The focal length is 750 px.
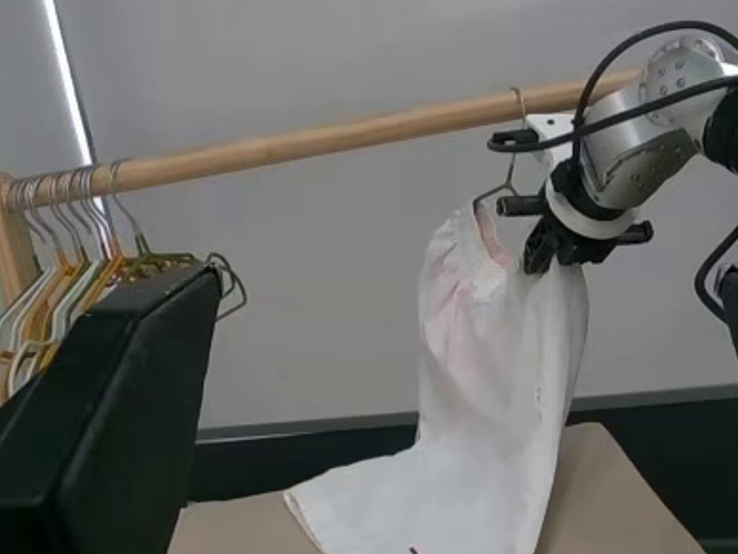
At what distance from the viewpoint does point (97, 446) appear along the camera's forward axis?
66mm

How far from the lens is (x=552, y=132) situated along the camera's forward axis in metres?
0.515

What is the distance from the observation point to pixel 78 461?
64 millimetres

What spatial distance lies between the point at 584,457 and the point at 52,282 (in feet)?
1.632

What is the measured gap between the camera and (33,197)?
2.326ft

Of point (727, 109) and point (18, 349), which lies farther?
point (18, 349)

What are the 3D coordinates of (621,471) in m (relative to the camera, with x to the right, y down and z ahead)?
(0.194, 0.149, 0.572)

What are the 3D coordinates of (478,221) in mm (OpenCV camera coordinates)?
(90, -45, 610)

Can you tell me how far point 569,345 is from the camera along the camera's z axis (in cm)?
56.8

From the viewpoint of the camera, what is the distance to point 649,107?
1.414 ft

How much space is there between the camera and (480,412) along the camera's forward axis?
0.625 meters

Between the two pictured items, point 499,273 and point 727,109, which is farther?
point 499,273

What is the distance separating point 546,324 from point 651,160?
16.5cm

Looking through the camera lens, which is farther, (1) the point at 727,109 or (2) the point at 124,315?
(1) the point at 727,109

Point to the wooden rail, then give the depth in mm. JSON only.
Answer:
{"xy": [362, 138], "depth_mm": 700}

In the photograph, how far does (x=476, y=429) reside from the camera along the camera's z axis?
633 millimetres

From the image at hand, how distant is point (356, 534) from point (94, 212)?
39.1 centimetres

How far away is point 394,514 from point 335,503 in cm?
6.5
